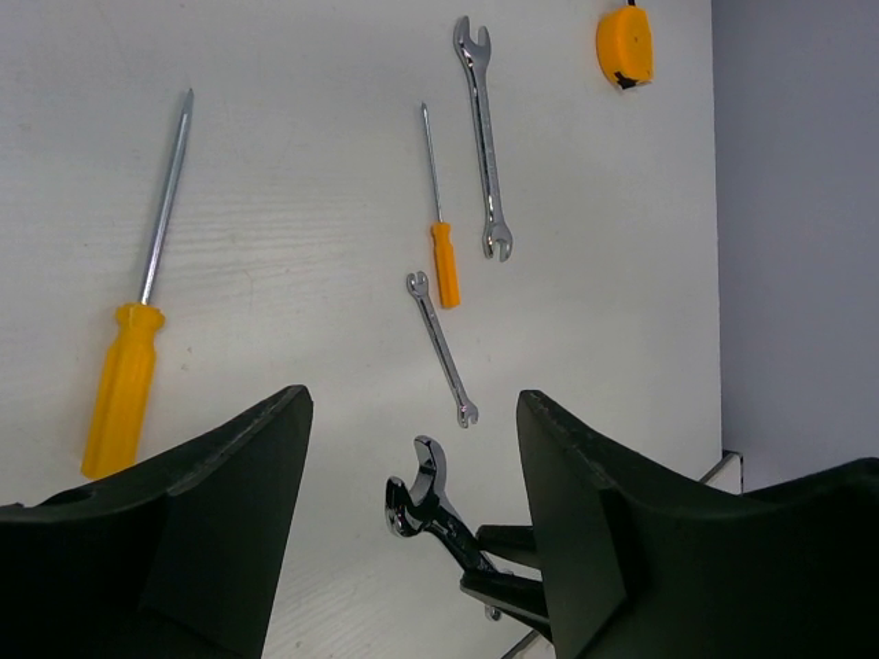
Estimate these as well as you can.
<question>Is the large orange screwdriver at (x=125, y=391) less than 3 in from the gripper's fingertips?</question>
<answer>No.</answer>
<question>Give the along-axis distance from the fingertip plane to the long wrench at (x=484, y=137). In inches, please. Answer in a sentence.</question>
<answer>Only counting the approach direction, the long wrench at (x=484, y=137) is forward of the fingertip plane by 9.1 in.</answer>
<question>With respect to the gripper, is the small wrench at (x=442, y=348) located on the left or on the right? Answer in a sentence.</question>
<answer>To center on the small wrench at (x=442, y=348), the arm must translate right.</answer>
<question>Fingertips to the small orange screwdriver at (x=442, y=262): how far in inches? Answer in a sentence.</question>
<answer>Measured from the fingertips, the small orange screwdriver at (x=442, y=262) is 7.0 in away.</answer>
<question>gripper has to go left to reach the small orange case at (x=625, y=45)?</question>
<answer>No.</answer>
